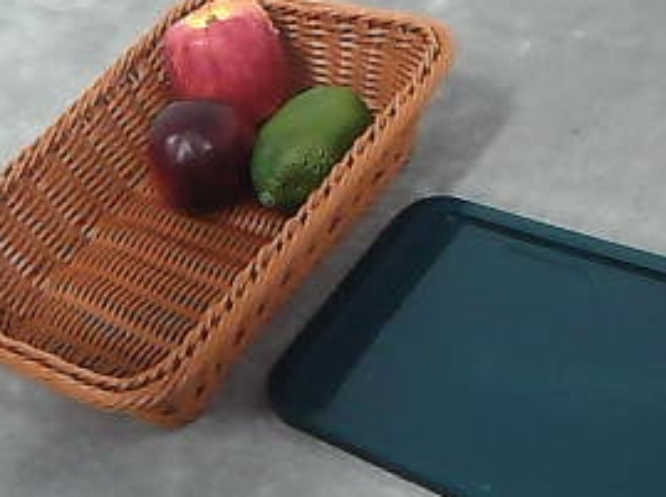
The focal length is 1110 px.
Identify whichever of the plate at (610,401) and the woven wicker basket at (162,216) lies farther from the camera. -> woven wicker basket
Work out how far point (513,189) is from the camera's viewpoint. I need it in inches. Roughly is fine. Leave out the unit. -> 24
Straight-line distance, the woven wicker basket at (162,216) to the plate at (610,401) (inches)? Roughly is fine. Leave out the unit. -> 11
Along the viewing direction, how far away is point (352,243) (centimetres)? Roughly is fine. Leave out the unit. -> 60
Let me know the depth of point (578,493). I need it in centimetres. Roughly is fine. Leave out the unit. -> 46
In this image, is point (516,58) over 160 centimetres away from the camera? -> Nope.
